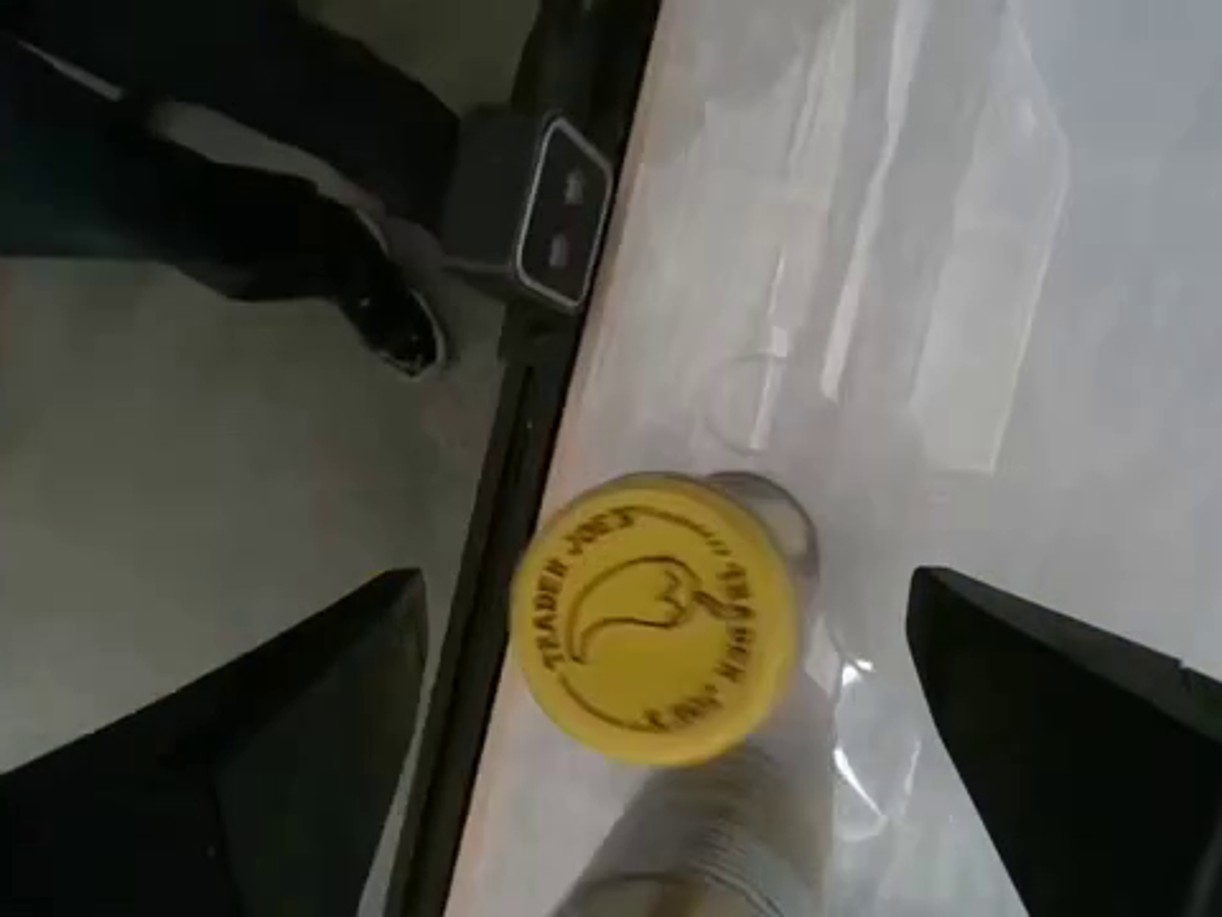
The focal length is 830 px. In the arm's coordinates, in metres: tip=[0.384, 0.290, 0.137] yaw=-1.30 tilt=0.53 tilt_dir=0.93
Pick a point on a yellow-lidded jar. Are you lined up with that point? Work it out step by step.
Yellow-lidded jar: pixel (655, 620)
Going straight down, the gripper lands at: (713, 587)
Gap right in the picture: about -0.010 m
Gap up in the picture: about -0.006 m
Picture right, in the arm's axes = (cos(yaw), sin(yaw)) = (cos(-1.30), sin(-1.30)) = (0.267, -0.964)
Picture up, in the arm's axes = (-sin(yaw), cos(yaw)) = (0.964, 0.267)
Move = gap right * picture right + gap up * picture up = -0.010 * (0.267, -0.964) + (-0.006) * (0.964, 0.267) = (-0.008, 0.008) m
Goal = tip + move = (0.384, 0.290) + (-0.008, 0.008) = (0.376, 0.298) m
Length of the move = sqrt((-0.008)^2 + 0.008^2) = 0.011 m
Lined up (within 0.02 m)? 0.011 < 0.02, so yes
